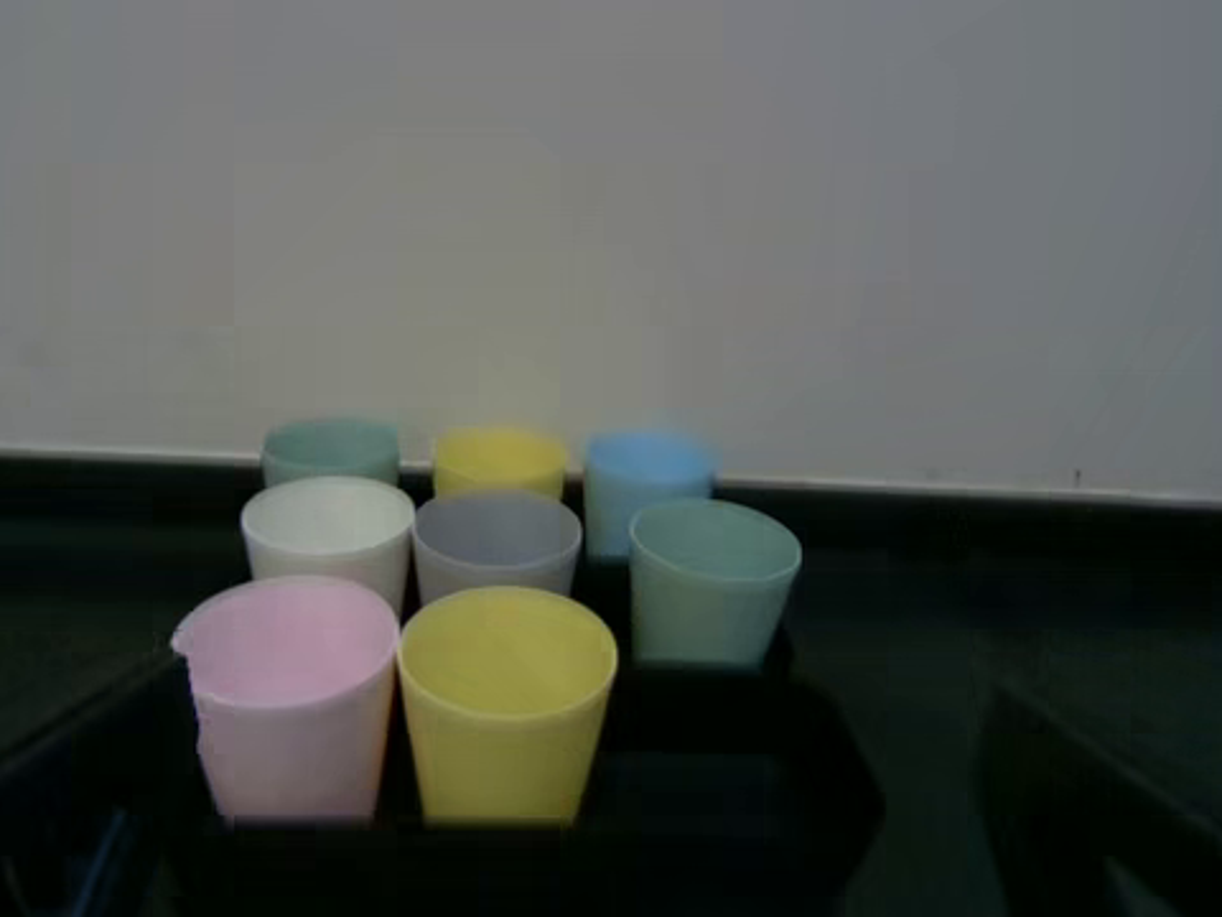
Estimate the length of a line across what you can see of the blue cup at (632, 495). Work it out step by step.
True size ≈ 6.6 cm
Endpoints: (586, 495), (709, 495)
Size in the image = 709 − 586 = 123 px
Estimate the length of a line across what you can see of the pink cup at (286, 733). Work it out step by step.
True size ≈ 8.2 cm
Endpoints: (286, 576), (286, 818)
Size in the image = 818 − 576 = 242 px
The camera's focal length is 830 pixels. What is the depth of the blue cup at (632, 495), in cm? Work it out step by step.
Distance = focal length × true size / size in the image = 830 × 6.6 / 123 = 44.5 cm
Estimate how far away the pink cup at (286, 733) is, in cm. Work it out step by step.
Distance = focal length × true size / size in the image = 830 × 8.2 / 242 = 28.1 cm
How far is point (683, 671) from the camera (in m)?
0.346
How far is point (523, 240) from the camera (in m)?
0.467
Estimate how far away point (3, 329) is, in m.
0.484
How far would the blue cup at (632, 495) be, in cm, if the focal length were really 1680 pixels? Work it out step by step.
Distance = focal length × true size / size in the image = 1680 × 6.6 / 123 = 90.1 cm
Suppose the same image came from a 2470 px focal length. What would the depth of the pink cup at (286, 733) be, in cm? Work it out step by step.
Distance = focal length × true size / size in the image = 2470 × 8.2 / 242 = 83.7 cm
